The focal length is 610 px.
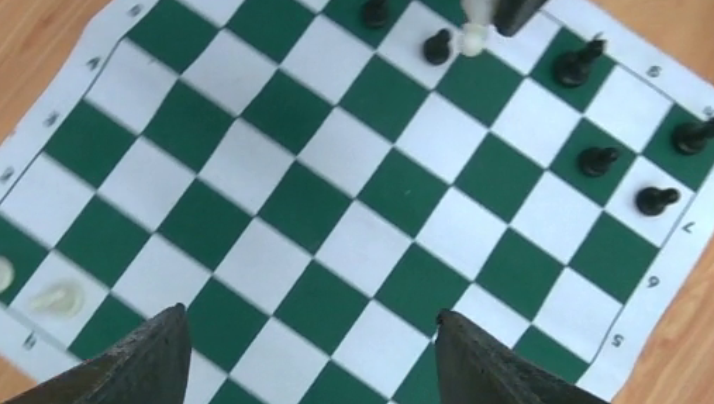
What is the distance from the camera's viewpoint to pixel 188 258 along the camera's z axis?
307 millimetres

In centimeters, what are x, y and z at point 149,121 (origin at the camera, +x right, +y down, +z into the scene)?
(-10.9, -4.2, 31.8)

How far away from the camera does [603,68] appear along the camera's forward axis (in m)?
0.349

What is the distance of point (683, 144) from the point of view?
33.9cm

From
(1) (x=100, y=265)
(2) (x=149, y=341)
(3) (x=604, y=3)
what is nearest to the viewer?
(2) (x=149, y=341)

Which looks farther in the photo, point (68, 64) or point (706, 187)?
point (706, 187)

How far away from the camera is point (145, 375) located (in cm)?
10.4

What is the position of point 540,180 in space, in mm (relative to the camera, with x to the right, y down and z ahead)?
(97, -11, 333)

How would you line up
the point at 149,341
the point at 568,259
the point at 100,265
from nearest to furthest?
the point at 149,341
the point at 100,265
the point at 568,259

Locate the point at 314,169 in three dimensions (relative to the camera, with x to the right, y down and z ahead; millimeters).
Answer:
(-23, -17, 322)

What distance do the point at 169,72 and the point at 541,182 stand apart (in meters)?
0.206

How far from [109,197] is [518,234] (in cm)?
21.5

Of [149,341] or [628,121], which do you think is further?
[628,121]

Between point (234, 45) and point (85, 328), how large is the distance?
0.167m

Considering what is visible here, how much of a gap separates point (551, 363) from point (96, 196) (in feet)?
0.821

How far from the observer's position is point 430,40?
0.335 meters

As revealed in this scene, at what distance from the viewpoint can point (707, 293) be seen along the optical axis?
0.333m

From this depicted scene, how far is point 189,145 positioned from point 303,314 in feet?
0.349

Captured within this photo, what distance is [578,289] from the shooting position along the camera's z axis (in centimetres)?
32.5

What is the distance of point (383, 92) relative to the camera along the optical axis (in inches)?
13.12

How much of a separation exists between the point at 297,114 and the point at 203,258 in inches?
3.55

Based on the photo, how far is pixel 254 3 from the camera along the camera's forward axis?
33.5 centimetres
